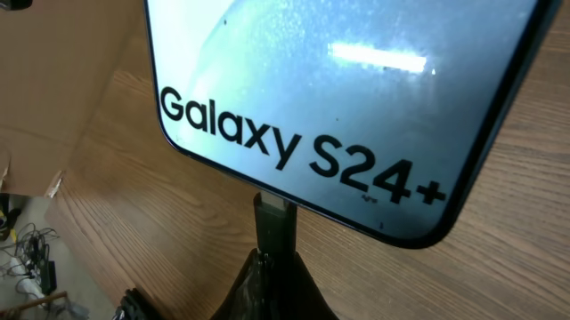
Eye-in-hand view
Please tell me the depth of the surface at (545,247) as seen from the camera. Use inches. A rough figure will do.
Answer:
12in
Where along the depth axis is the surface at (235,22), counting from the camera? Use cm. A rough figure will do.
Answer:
6cm
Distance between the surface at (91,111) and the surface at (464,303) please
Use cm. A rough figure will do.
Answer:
88cm
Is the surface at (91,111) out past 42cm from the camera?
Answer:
Yes
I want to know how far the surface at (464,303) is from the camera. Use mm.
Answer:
313mm
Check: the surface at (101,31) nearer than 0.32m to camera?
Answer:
No
